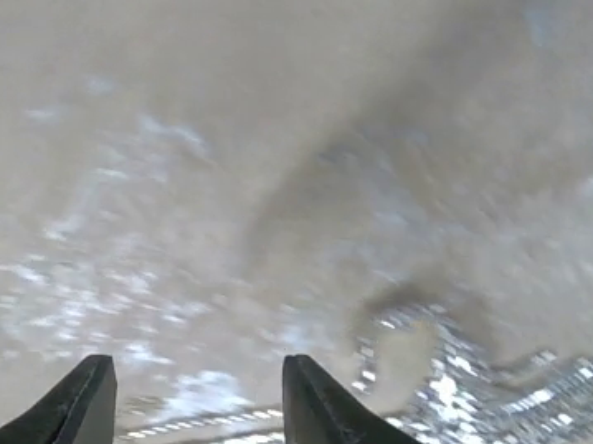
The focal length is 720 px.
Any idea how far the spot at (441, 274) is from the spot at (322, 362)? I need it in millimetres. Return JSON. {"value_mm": 40}
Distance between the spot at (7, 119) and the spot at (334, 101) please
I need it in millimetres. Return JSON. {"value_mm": 90}
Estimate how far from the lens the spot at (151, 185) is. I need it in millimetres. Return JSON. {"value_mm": 195}
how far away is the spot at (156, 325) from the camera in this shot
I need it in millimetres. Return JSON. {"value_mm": 204}
